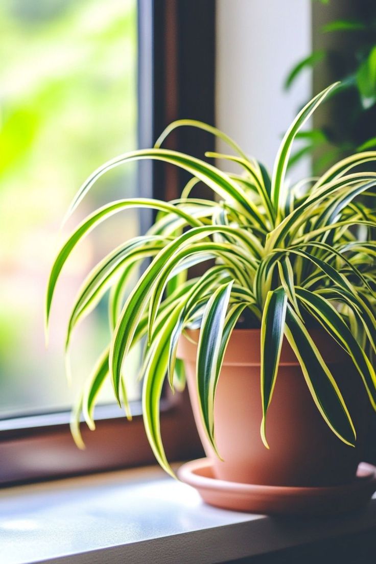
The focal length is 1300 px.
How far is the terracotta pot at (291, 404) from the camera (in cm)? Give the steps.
Edge pixels: (191, 407), (369, 407)
Physical span ≈ 12.8 cm
Span in pixels = 369 - 191 = 178 px
Depth = focal length * physical span / span in pixels = 1300 * 12.8 / 178 = 93.5 cm
